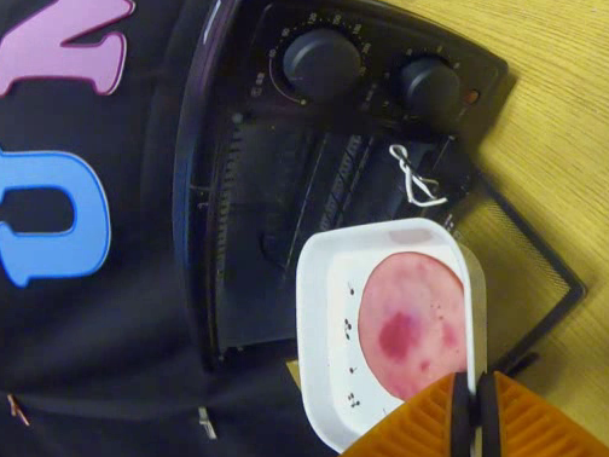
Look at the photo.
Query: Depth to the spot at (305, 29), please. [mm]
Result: It's 167 millimetres away.
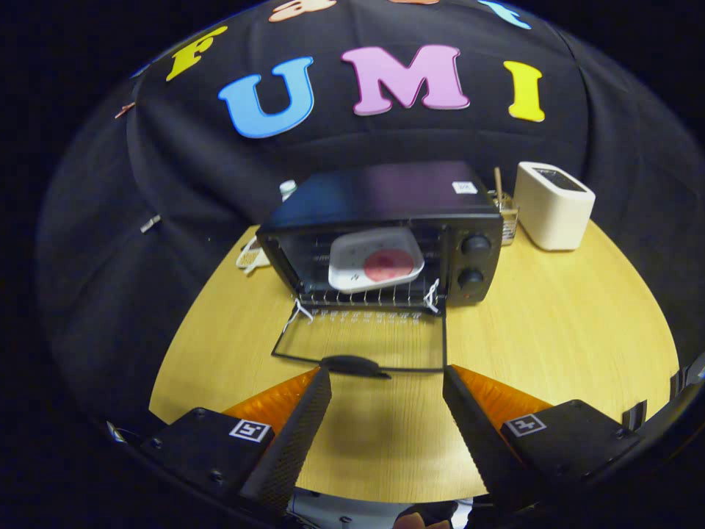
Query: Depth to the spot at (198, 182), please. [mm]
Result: It's 737 millimetres away.
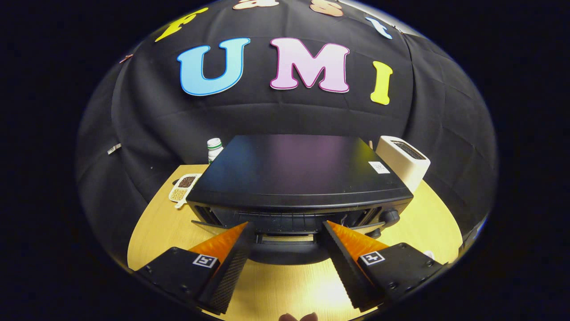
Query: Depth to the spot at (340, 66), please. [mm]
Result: It's 476 millimetres away.
